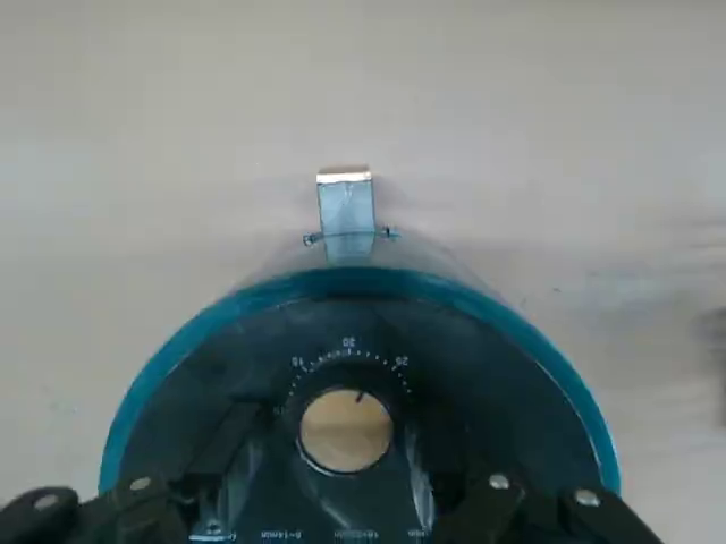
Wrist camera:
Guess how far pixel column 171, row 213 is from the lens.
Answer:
Approximately 414 mm
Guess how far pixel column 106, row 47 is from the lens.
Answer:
Approximately 392 mm
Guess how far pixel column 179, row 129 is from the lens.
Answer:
Approximately 402 mm
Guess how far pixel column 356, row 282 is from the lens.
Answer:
Approximately 159 mm
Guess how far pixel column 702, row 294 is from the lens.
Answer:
Approximately 418 mm
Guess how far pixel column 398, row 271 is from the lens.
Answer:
Approximately 161 mm
